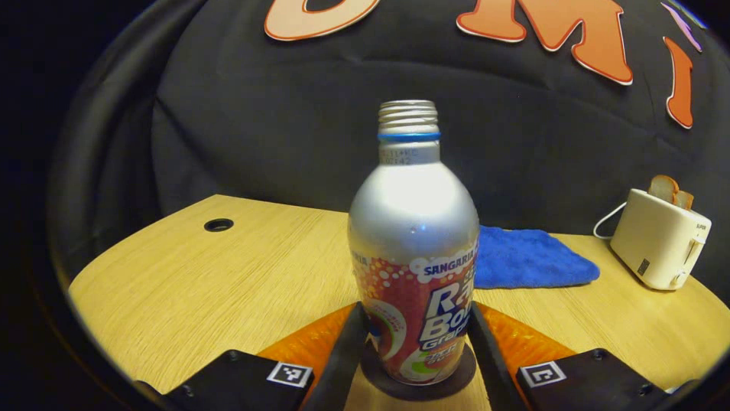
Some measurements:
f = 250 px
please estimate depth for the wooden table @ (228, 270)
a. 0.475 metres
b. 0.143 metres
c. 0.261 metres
c
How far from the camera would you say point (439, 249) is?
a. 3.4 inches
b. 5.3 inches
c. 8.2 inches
a
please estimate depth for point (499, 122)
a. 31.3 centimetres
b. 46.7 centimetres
a
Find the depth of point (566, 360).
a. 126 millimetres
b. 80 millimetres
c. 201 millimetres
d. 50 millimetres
d
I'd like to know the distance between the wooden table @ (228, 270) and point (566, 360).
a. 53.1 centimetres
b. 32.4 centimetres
b
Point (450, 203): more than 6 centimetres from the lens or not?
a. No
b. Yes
b
